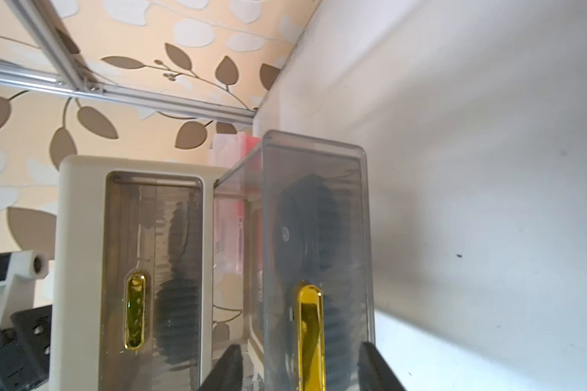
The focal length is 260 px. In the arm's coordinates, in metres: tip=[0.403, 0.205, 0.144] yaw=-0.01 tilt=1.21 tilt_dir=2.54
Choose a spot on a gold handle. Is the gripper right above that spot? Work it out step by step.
Gold handle: pixel (310, 346)
Going straight down, the gripper lands at: (508, 317)
Gap right in the image ≈ -0.020 m
Gap up in the image ≈ -0.004 m
Image right, in the arm's axes = (cos(yaw), sin(yaw)) = (cos(-0.01), sin(-0.01)) = (1.000, -0.010)
Image up, in the arm's axes = (-sin(yaw), cos(yaw)) = (0.010, 1.000)
Move = gap right × image right + gap up × image up = -0.020 × (1.000, -0.010) + (-0.004) × (0.010, 1.000) = (-0.020, -0.004) m
Goal = tip + move = (0.403, 0.205) + (-0.020, -0.004) = (0.383, 0.201) m
Distance to move = √((-0.020)² + (-0.004)²) = 0.02040 m
Lined up (within 0.02 m)? 0.02040 ≥ 0.02, so no
